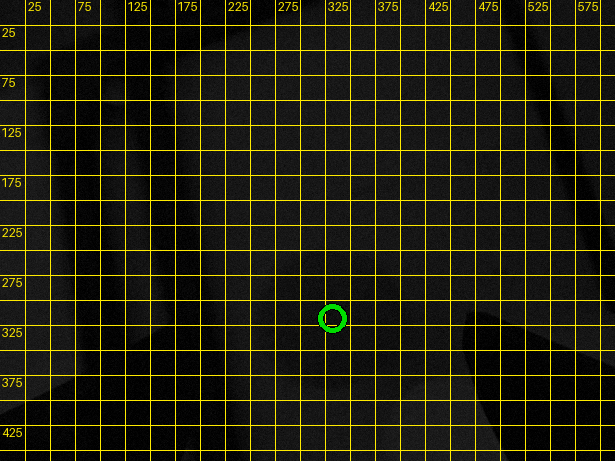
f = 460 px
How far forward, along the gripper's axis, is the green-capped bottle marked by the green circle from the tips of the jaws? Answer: ~3.3 cm
